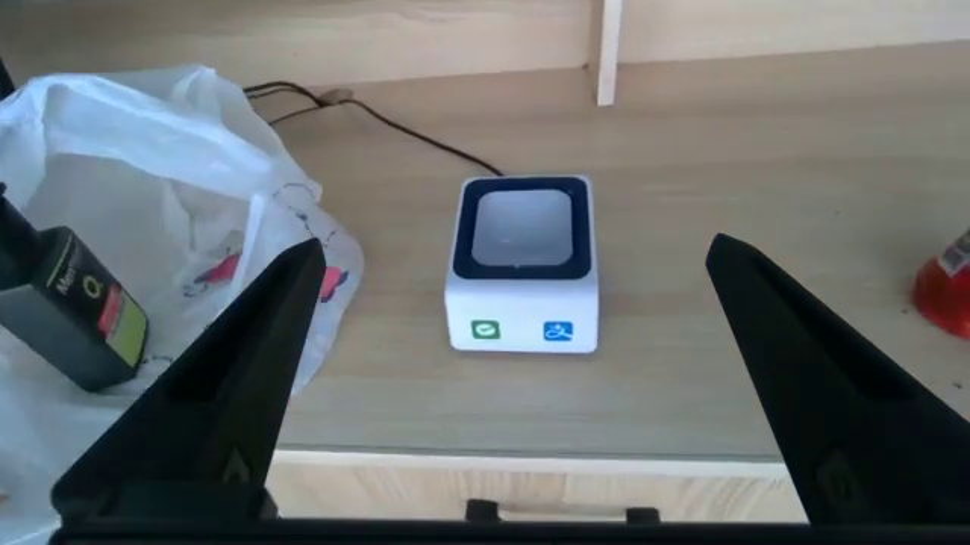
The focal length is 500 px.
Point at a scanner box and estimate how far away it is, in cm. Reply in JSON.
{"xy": [523, 280], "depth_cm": 29.9}
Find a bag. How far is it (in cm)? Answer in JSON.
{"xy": [167, 137], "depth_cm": 37.8}
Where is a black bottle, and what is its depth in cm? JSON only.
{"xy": [76, 303], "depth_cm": 30.9}
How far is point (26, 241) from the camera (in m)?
0.29
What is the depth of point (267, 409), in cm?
8.8
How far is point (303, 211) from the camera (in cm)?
36.2
